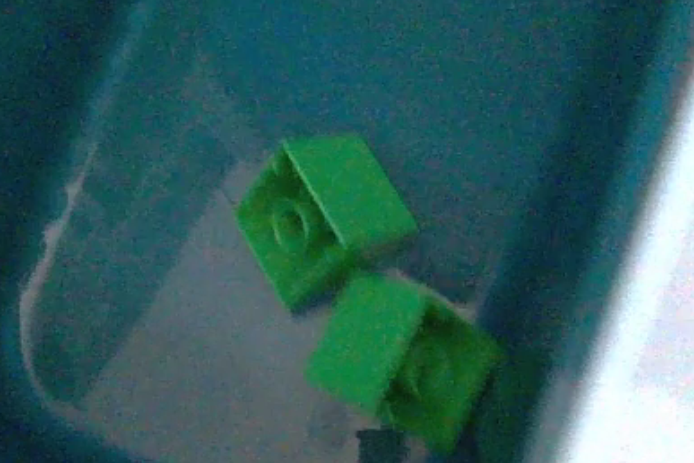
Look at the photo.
the green brick at <323, 209> grasp width - 4 centimetres
less depth (the green brick at <323, 209> vs the teal tray) - The green brick
